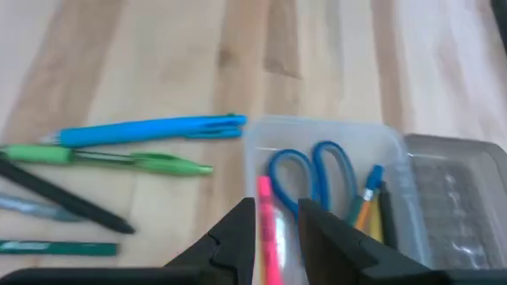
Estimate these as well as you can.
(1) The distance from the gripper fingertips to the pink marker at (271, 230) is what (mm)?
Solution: approx. 103 mm
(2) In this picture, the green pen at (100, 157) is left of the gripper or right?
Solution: left
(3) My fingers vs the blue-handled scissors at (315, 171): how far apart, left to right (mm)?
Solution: right: 42 mm
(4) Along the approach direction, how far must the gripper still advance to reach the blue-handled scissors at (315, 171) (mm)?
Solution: approx. 118 mm
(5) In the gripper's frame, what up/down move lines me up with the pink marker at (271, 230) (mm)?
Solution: down: 64 mm
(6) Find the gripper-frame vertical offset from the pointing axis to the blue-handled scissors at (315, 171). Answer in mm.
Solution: down: 34 mm
